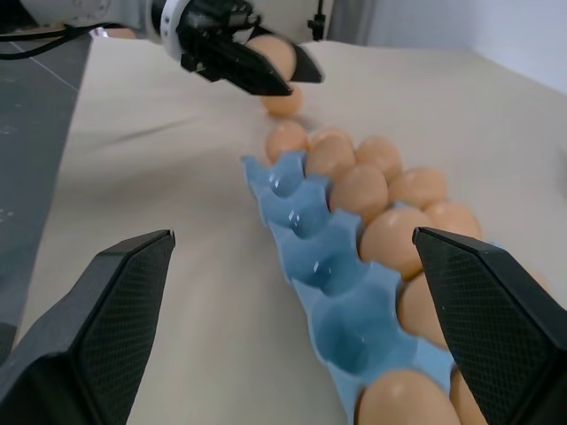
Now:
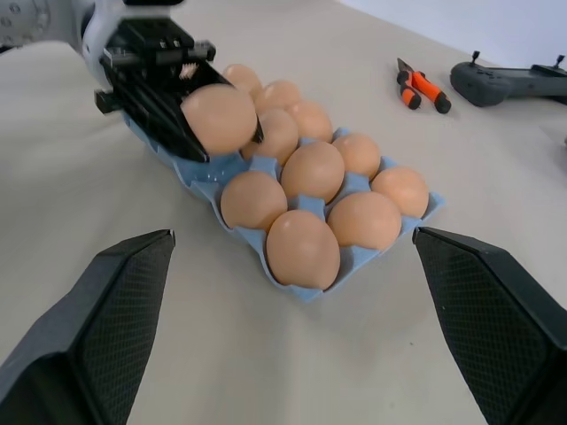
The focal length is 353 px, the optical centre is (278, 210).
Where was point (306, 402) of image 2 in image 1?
out of view
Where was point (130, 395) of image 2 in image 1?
on the gripper
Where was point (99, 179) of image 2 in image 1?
[205, 240]
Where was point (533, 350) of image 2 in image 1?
on the gripper
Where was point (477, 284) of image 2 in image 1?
on the gripper
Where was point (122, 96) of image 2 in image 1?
moved
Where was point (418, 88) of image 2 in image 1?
out of view
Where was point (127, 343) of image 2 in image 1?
on the gripper
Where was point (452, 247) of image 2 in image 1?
on the gripper
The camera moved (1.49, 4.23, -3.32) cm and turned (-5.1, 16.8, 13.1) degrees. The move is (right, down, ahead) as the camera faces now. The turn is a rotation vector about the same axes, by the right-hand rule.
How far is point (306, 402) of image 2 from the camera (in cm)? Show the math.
Same point in image 1: out of view, so can't triangulate
Depth by eye ≈ 16.5 cm
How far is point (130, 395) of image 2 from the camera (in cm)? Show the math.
Same point in image 1: it moves with the camera, so can't triangulate
Depth by eye ≈ 7.2 cm
